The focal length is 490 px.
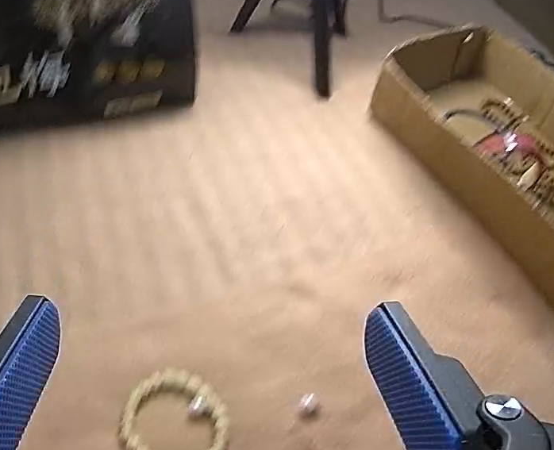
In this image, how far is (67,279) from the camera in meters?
0.294

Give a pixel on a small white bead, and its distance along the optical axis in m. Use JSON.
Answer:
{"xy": [308, 406], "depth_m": 0.265}

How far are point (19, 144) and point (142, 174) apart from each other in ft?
0.369

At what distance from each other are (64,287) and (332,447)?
0.628ft

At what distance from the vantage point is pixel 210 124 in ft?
1.302

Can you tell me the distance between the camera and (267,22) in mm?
504

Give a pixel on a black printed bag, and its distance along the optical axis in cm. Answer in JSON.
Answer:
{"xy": [55, 34], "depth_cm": 32.3}

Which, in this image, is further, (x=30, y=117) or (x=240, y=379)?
(x=30, y=117)

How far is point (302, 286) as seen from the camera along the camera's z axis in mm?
315

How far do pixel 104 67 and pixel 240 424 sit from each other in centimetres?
27.8

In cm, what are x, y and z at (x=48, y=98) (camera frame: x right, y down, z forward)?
(-18.1, -10.0, 35.1)

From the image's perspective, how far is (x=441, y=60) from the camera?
0.438 metres

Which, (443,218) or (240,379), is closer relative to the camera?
(240,379)

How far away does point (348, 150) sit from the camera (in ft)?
1.298

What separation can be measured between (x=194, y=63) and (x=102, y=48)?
75mm

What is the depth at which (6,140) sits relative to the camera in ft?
1.173

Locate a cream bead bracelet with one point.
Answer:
[174, 425]

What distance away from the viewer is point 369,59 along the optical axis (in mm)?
485

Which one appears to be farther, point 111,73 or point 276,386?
point 111,73

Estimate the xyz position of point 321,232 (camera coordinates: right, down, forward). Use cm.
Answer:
(3.1, 0.6, 34.3)
